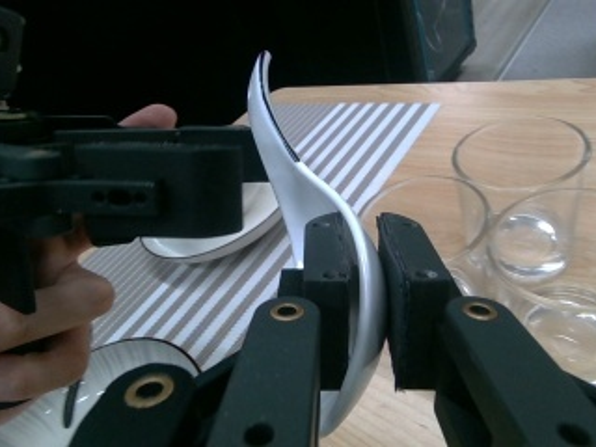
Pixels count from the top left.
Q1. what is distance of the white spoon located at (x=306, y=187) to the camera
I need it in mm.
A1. About 124 millimetres

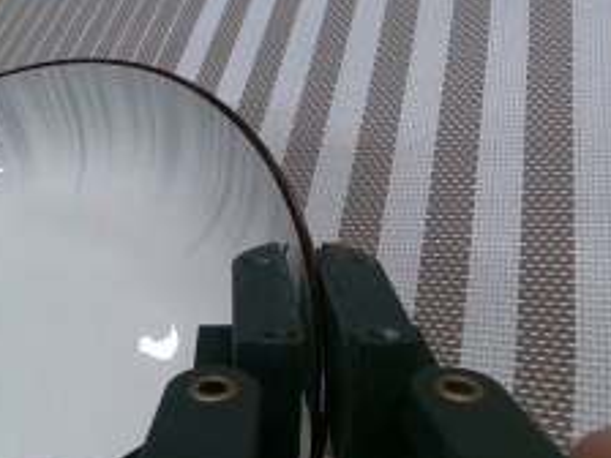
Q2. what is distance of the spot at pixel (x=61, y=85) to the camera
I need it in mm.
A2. About 170 millimetres

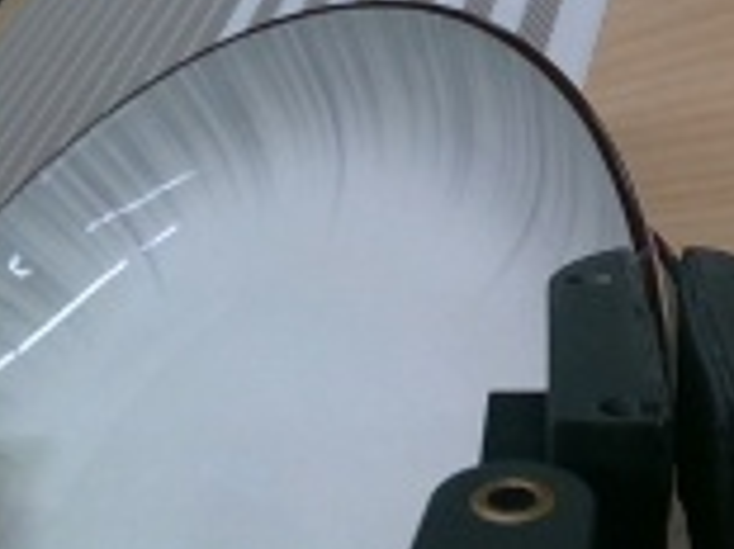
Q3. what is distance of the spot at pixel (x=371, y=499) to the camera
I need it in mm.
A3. About 166 millimetres

